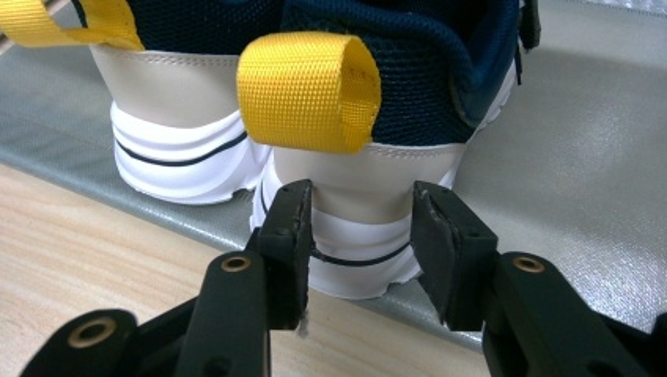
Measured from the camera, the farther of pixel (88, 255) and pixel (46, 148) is pixel (46, 148).
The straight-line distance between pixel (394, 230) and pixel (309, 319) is 59 mm.
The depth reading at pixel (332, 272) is 129 mm.
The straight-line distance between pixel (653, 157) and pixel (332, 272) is 174 mm.
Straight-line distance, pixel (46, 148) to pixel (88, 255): 71 mm.
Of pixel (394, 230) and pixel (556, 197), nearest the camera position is pixel (394, 230).
